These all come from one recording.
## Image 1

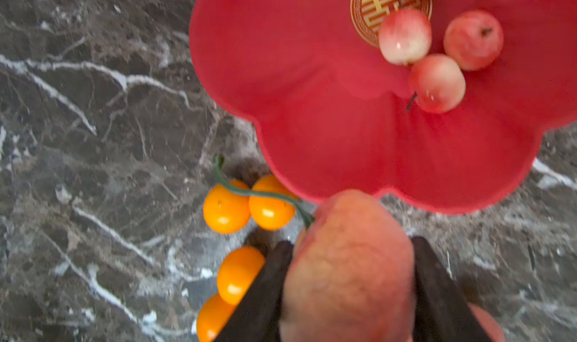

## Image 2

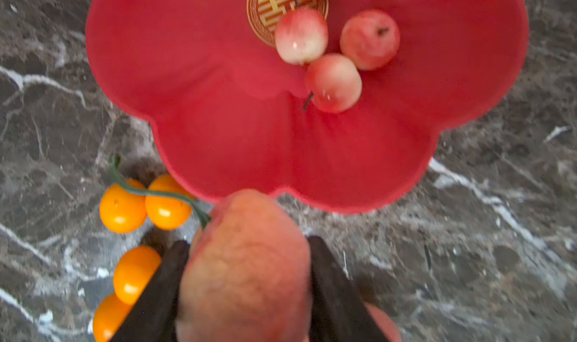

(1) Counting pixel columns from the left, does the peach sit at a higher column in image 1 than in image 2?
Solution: yes
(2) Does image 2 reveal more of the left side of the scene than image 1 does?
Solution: no
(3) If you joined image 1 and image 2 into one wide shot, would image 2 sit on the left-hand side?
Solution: no
